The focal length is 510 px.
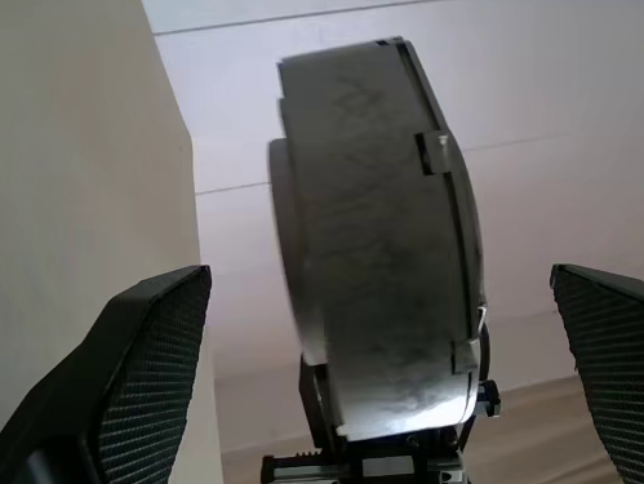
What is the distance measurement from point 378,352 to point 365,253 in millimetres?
19

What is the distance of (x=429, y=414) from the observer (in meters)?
0.10

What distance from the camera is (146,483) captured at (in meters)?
0.07

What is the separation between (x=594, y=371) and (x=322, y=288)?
0.170ft

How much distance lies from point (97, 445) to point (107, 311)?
2.1 cm

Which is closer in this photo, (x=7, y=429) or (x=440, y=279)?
(x=7, y=429)

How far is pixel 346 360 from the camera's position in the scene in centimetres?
9.2

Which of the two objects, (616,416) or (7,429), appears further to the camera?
(616,416)

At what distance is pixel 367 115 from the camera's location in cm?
9.9

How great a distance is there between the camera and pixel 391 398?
0.315 feet

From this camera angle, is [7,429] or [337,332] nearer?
[7,429]

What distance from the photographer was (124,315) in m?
0.07

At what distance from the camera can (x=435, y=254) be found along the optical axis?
0.09m

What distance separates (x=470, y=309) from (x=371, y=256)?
0.82 inches

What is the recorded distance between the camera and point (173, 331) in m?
0.09

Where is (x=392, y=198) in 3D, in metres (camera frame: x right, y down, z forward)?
(0.013, -0.008, 0.090)

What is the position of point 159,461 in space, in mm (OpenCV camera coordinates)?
(-25, 34, 77)

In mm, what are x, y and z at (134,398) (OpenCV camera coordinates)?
(-25, 21, 68)

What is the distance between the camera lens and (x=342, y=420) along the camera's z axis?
0.324 feet
